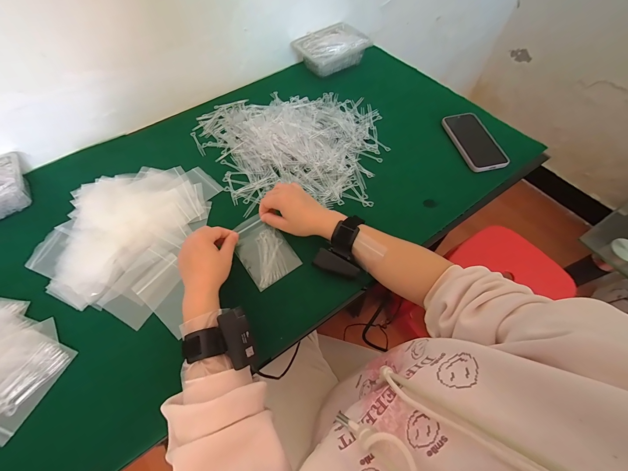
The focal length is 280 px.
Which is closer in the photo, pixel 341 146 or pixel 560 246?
pixel 341 146

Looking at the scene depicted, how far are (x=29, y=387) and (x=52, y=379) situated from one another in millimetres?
27

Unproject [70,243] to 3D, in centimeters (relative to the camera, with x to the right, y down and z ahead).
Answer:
(-41.1, 1.4, 46.8)

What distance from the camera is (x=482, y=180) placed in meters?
0.549

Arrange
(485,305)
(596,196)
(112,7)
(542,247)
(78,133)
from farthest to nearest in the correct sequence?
(542,247) → (596,196) → (78,133) → (112,7) → (485,305)

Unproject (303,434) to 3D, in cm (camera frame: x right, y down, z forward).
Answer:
(-1.7, 32.2, 44.9)

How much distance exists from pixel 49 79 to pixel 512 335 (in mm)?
841

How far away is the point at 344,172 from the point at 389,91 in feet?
0.916

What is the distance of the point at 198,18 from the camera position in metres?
0.611

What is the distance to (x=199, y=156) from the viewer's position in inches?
23.40

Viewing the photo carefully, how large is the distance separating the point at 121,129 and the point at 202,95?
20.2 cm

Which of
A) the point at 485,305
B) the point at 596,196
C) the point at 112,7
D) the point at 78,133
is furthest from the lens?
the point at 596,196

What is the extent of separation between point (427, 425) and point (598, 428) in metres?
0.115

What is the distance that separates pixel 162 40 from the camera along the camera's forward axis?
23.17 inches

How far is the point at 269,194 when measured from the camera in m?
0.460

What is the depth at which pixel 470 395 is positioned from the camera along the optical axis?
9.33 inches

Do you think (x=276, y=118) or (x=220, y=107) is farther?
(x=220, y=107)

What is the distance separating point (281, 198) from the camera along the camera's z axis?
43.9cm

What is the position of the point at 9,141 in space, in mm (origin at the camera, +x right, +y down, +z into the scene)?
(-594, -183, 541)

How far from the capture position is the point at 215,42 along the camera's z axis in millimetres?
653

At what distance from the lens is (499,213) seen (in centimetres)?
139.3

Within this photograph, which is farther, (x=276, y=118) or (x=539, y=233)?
(x=539, y=233)

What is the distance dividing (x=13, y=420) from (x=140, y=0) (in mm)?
719
